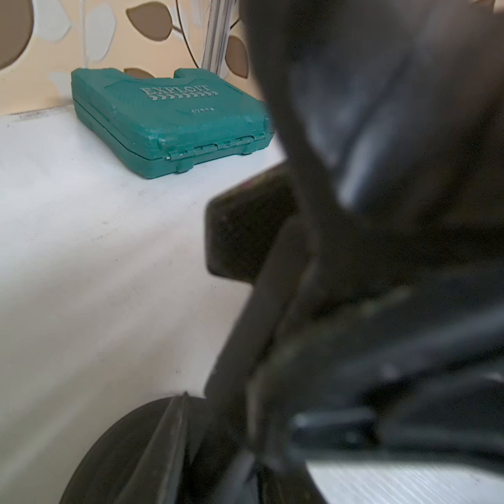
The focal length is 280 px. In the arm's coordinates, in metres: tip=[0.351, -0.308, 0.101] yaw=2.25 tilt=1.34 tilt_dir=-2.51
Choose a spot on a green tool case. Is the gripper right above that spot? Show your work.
Green tool case: at (175, 123)
Where the gripper would land: (189, 481)
Error right in the image ≈ -0.054 m
Error up in the image ≈ 0.294 m
Image right, in the arm's axes = (cos(yaw), sin(yaw)) = (cos(2.25), sin(2.25)) = (-0.628, 0.778)
Image up, in the arm's axes = (-sin(yaw), cos(yaw)) = (-0.778, -0.628)
Move = error right × image right + error up × image up = -0.054 × (-0.628, 0.778) + 0.294 × (-0.778, -0.628) = (-0.195, -0.227) m
Target = tip + move = (0.351, -0.308) + (-0.195, -0.227) = (0.156, -0.535) m
Length of the move = √((-0.195)² + (-0.227)²) = 0.299 m
Lined up (within 0.02 m)? 0.299 ≥ 0.02, so no
